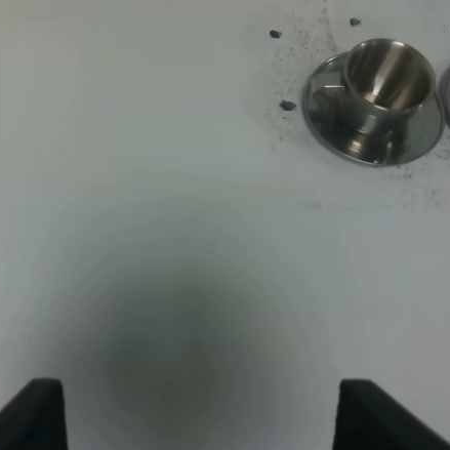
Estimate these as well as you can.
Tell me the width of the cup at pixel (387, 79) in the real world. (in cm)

roughly 5.7 cm

